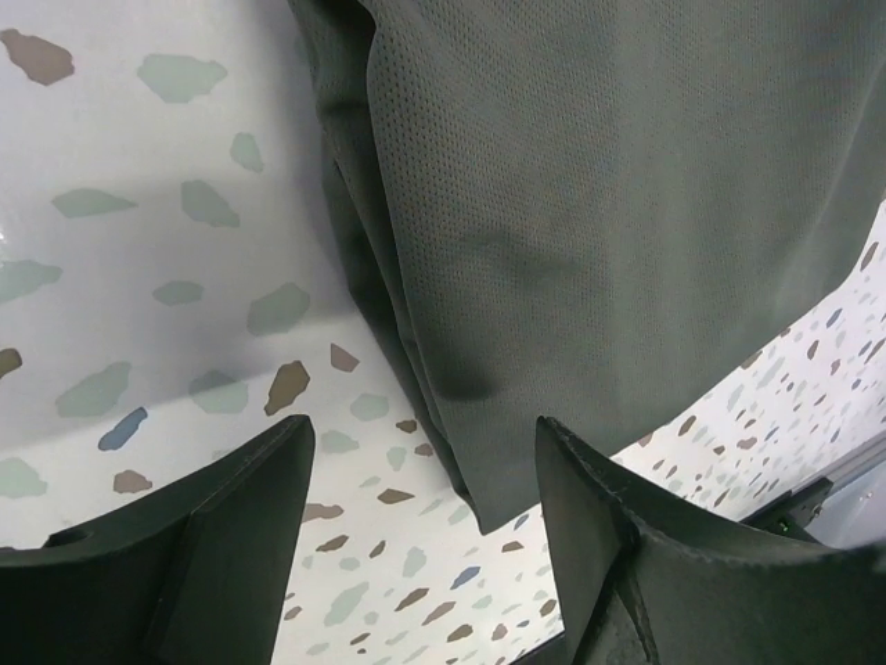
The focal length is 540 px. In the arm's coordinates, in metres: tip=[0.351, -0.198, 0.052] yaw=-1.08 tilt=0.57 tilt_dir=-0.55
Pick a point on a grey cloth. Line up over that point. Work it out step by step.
Grey cloth: pixel (595, 197)
Where the gripper would land: (365, 351)
Error right in the image ≈ 0.068 m
Error up in the image ≈ 0.050 m
Image right, in the arm's axes = (cos(yaw), sin(yaw)) = (cos(-1.08), sin(-1.08)) = (0.471, -0.882)
Image up, in the arm's axes = (-sin(yaw), cos(yaw)) = (0.882, 0.471)
Move = error right × image right + error up × image up = 0.068 × (0.471, -0.882) + 0.050 × (0.882, 0.471) = (0.076, -0.036) m
Target = tip + move = (0.351, -0.198) + (0.076, -0.036) = (0.427, -0.234) m
Distance to move = √(0.076² + (-0.036)²) = 0.084 m
Lined up already (within 0.02 m)? 0.084 ≥ 0.02, so no
